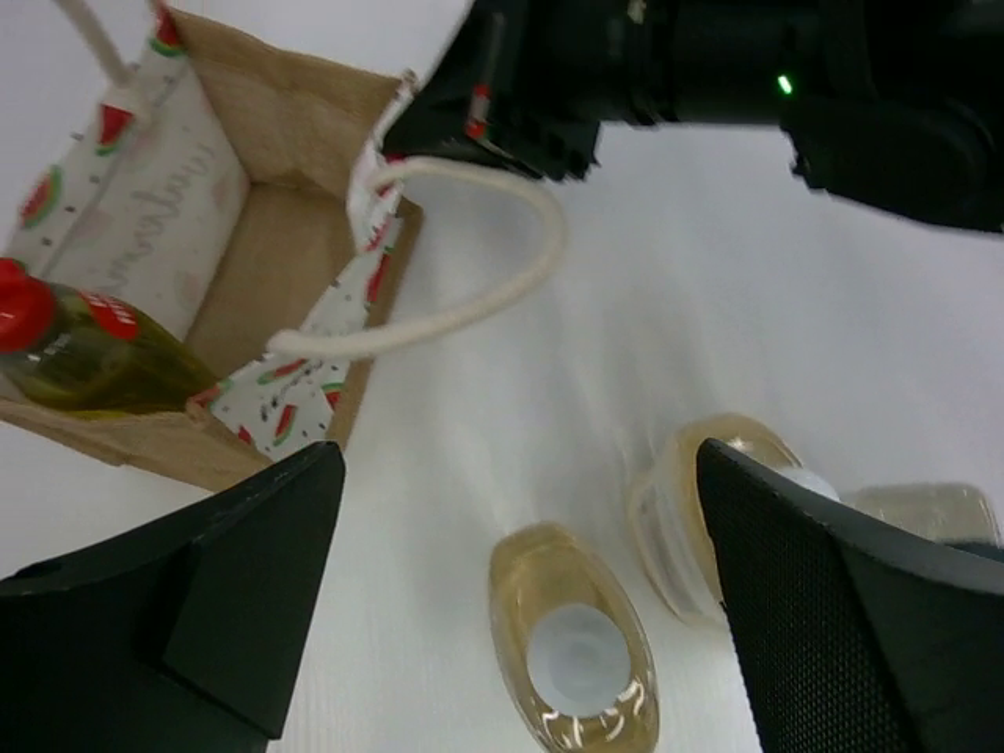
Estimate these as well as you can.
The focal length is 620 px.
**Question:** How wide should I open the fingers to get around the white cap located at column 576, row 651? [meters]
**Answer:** 0.03 metres.

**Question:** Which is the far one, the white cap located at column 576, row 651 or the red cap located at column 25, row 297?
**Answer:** The red cap.

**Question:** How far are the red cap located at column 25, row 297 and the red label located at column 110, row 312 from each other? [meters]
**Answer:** 0.03 metres.

